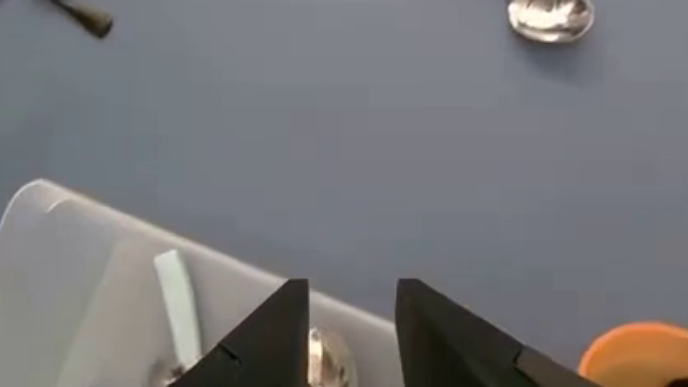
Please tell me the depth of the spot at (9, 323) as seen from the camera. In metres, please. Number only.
0.257
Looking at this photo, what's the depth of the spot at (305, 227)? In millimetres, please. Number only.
267
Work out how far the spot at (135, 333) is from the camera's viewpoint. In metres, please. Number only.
0.282
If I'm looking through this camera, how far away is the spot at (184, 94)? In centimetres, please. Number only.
32.0
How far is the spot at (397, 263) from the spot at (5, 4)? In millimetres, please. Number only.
384
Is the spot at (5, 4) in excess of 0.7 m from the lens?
no
